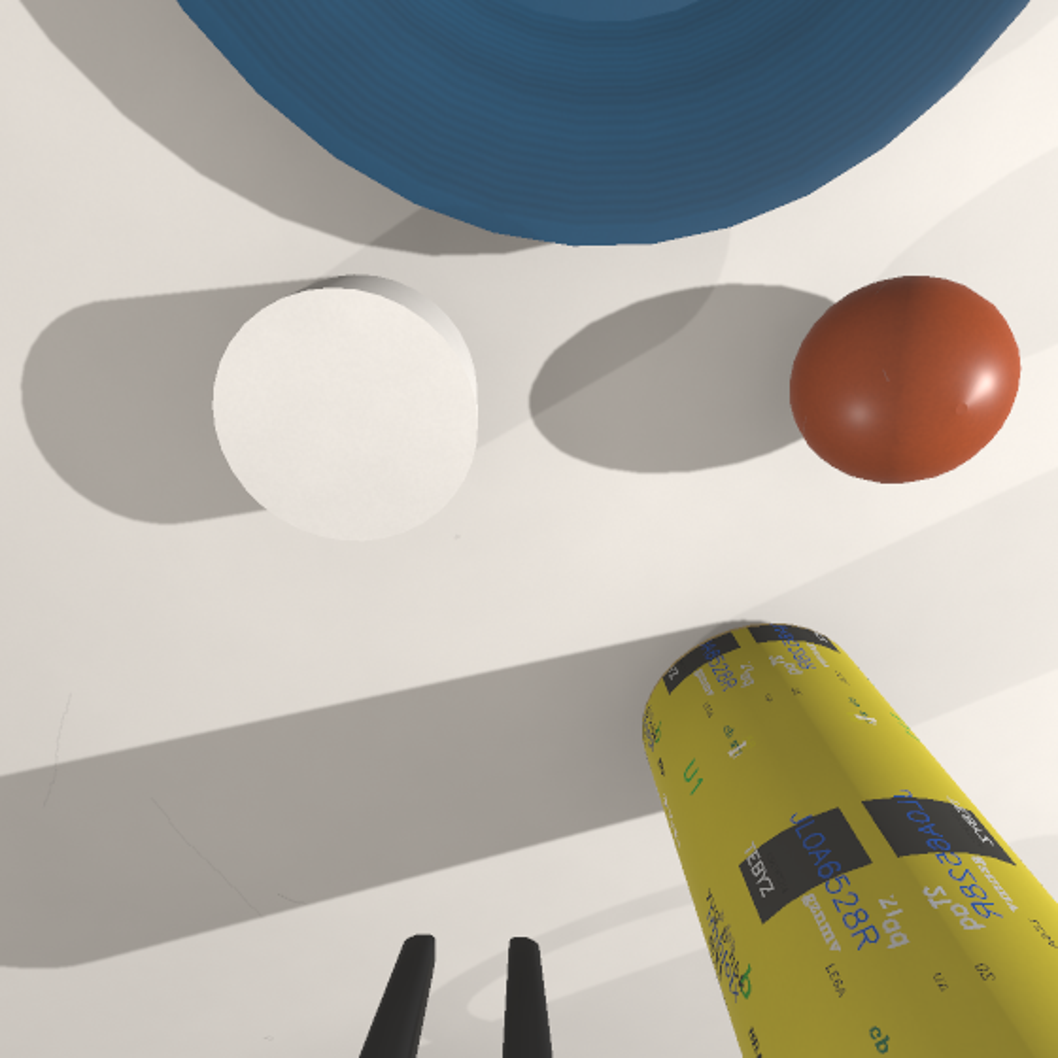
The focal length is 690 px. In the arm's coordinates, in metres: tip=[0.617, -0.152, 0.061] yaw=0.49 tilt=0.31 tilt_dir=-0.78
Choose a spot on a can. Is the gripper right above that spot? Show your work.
Can: at (843, 864)
Going straight down, the gripper lands at: (472, 670)
Error right in the picture ≈ 0.067 m
Error up in the picture ≈ 0.012 m (measured in the arm's xy plane; from this camera angle, the point appears below the landing spot)
Picture right, in the arm's axes = (cos(yaw), sin(yaw)) = (cos(0.49), sin(0.49)) = (0.882, 0.471)
Picture up, in the arm's axes = (-sin(yaw), cos(yaw)) = (-0.471, 0.882)
Move = error right * picture right + error up * picture up = 0.067 * (0.882, 0.471) + 0.012 * (-0.471, 0.882) = (0.053, 0.042) m
New position = tip + move = (0.617, -0.152) + (0.053, 0.042) = (0.670, -0.110) m
Length of the move = sqrt(0.053^2 + 0.042^2) = 0.068 m
Lined up (within 0.02 m)? 0.068 >= 0.02, so no
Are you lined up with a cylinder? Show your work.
Cylinder: at (348, 409)
Going straight down, the gripper lands at: (472, 670)
Error right in the picture ≈ -0.022 m
Error up in the picture ≈ 0.083 m
Picture right, in the arm's axes = (cos(yaw), sin(yaw)) = (cos(0.49), sin(0.49)) = (0.882, 0.471)
Picture up, in the arm's axes = (-sin(yaw), cos(yaw)) = (-0.471, 0.882)
Move = error right * picture right + error up * picture up = -0.022 * (0.882, 0.471) + 0.083 * (-0.471, 0.882) = (-0.058, 0.063) m
New position = tip + move = (0.617, -0.152) + (-0.058, 0.063) = (0.559, -0.089) m
Length of the move = sqrt((-0.058)^2 + 0.063^2) = 0.086 m
Lined up (within 0.02 m)? 0.086 >= 0.02, so no
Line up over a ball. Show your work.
Ball: at (904, 378)
Going straight down, the gripper lands at: (472, 670)
Error right in the picture ≈ 0.082 m
Error up in the picture ≈ 0.091 m
Picture right, in the arm's axes = (cos(yaw), sin(yaw)) = (cos(0.49), sin(0.49)) = (0.882, 0.471)
Picture up, in the arm's axes = (-sin(yaw), cos(yaw)) = (-0.471, 0.882)
Move = error right * picture right + error up * picture up = 0.082 * (0.882, 0.471) + 0.091 * (-0.471, 0.882) = (0.029, 0.119) m
New position = tip + move = (0.617, -0.152) + (0.029, 0.119) = (0.646, -0.033) m
Length of the move = sqrt(0.029^2 + 0.119^2) = 0.122 m
Already lined up (within 0.02 m)? 0.122 >= 0.02, so no
